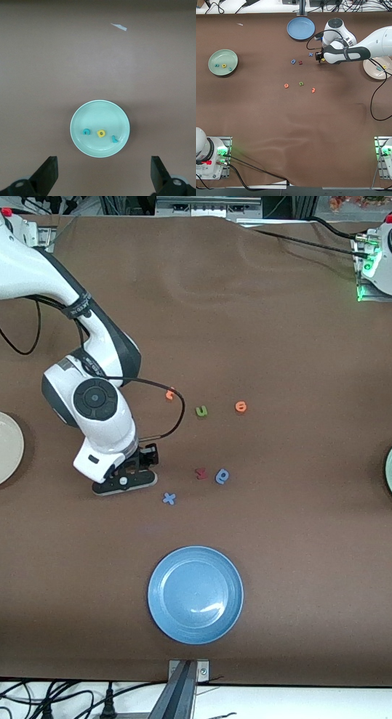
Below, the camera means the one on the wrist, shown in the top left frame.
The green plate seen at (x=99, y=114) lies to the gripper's left.
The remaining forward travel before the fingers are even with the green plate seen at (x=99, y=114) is 374 mm.
